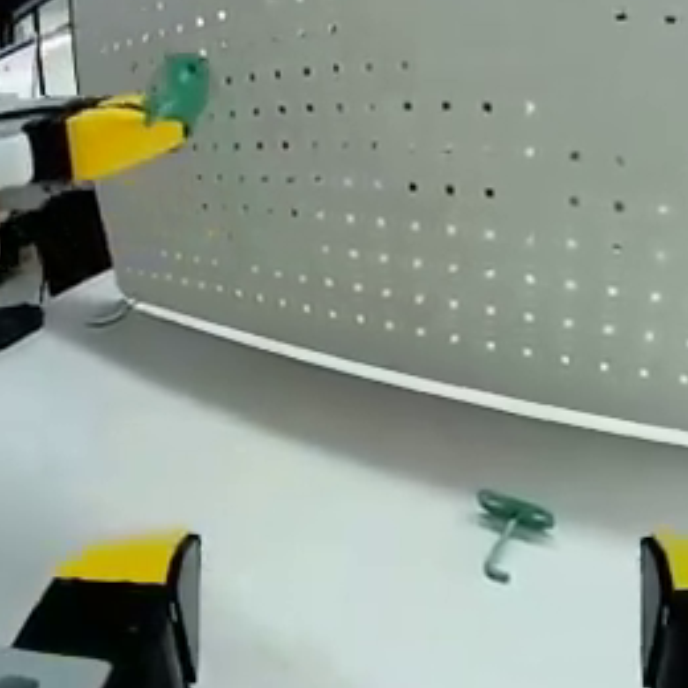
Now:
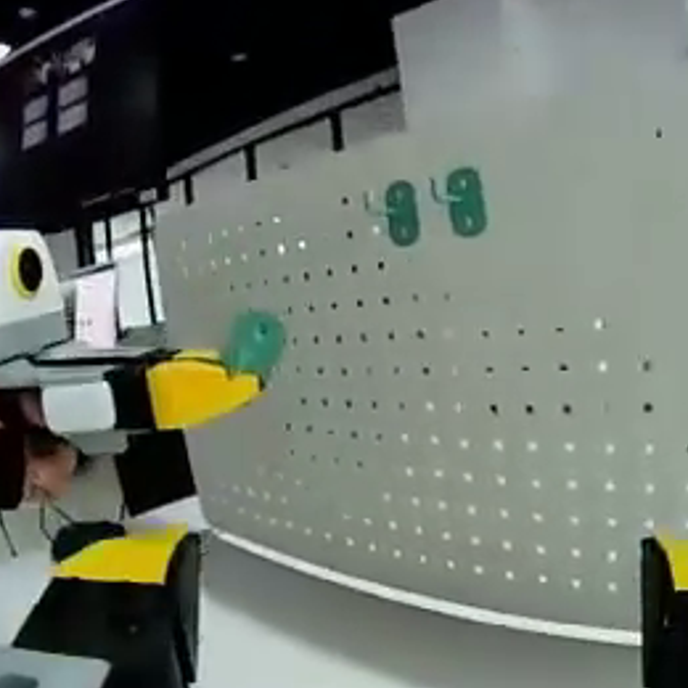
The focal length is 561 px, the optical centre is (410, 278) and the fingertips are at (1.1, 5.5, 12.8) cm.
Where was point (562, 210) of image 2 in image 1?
out of view
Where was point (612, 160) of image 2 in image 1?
out of view
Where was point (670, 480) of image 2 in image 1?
[593, 278]
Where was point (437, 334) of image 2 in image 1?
[359, 73]
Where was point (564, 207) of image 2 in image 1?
out of view
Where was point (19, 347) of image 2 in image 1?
out of view
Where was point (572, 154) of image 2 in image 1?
out of view
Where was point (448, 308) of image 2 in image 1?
[372, 46]
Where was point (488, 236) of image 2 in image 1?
out of view
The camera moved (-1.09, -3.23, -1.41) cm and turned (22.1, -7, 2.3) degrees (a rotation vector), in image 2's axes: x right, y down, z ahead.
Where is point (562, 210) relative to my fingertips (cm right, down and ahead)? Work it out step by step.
In image 1: out of view, so can't triangulate
Depth by eye ≈ 32.6 cm
Right of the camera ≈ 9.1 cm
Down from the camera ≈ -4.1 cm
Offset = (right, down, depth) - fingertips = (9.1, -4.1, 32.6) - (1.1, 5.5, 12.8) = (8.0, -9.6, 19.8) cm
Is that point where the fingertips would close? no
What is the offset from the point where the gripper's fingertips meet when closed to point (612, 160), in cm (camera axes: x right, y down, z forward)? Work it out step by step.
In image 1: out of view, so can't triangulate
Depth by eye ≈ 30.5 cm
Right of the camera ≈ 11.7 cm
Down from the camera ≈ -6.9 cm
Offset = (right, down, depth) - fingertips = (11.7, -6.9, 30.5) - (1.1, 5.5, 12.8) = (10.6, -12.4, 17.7) cm
Is that point where the fingertips would close? no
